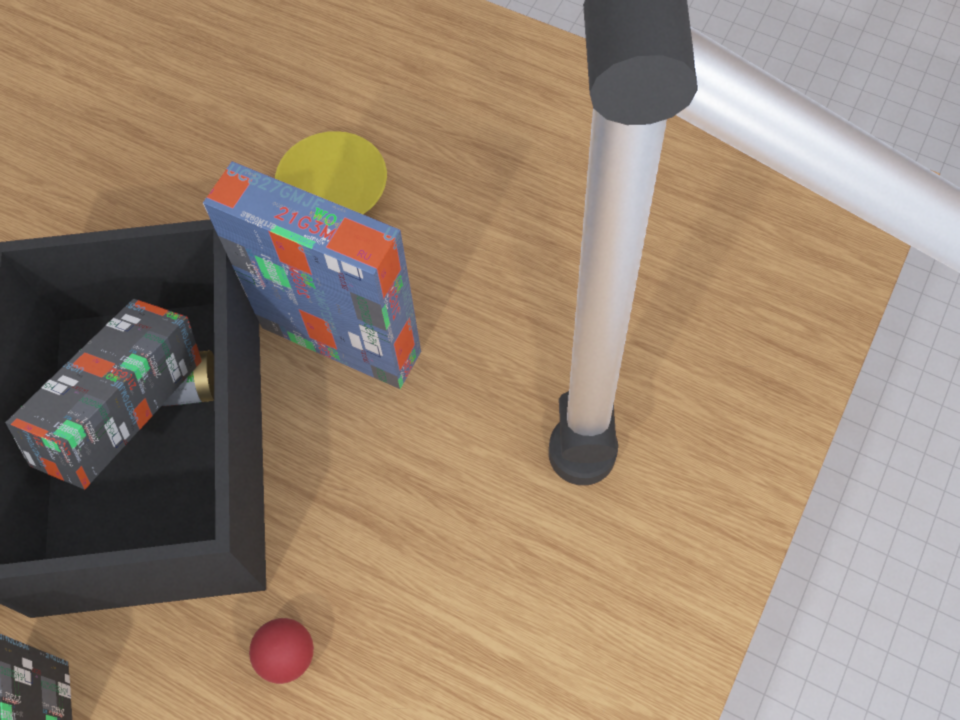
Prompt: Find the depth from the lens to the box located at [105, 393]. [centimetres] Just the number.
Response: 107.4

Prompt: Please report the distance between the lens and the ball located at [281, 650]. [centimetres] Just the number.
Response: 106.0

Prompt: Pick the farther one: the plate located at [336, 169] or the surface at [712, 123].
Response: plate located at [336, 169]

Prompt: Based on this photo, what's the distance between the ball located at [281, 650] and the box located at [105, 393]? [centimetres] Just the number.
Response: 32.0

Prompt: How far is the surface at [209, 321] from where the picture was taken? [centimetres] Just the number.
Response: 129.2

